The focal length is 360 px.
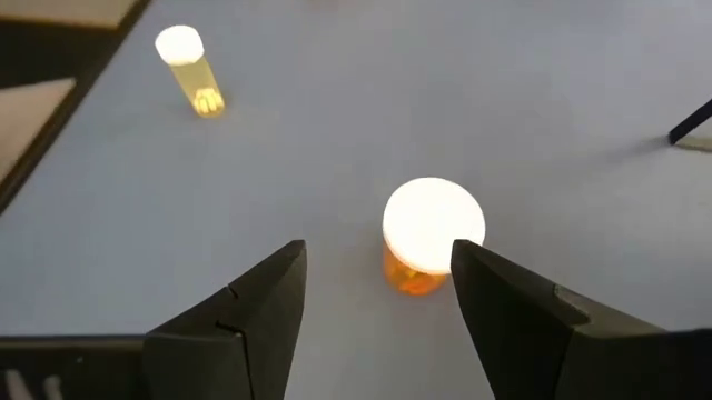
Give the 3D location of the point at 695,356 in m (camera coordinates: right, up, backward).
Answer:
(0.039, -0.018, -0.041)

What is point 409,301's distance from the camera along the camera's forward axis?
0.679 ft

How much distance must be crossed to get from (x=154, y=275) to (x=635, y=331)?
0.230 metres

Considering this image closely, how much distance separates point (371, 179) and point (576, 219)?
0.440 ft

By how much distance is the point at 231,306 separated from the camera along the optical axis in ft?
0.217

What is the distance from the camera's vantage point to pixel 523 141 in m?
0.259

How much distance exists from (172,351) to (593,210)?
10.29 inches

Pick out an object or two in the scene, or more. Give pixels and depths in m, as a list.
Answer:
- bottle [432, 231]: 0.160 m

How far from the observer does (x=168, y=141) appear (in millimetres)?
262

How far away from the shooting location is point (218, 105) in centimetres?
26.9

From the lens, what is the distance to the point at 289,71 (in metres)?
0.294

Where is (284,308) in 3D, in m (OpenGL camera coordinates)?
(-0.015, -0.024, -0.079)

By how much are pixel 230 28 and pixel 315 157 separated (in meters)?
0.161

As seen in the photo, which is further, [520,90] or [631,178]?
[520,90]

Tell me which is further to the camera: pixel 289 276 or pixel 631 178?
pixel 631 178

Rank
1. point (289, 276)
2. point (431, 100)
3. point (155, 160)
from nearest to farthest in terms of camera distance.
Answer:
1. point (289, 276)
2. point (155, 160)
3. point (431, 100)

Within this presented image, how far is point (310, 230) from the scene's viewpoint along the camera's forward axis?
22.9 centimetres

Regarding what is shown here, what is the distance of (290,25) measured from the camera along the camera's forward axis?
320 mm
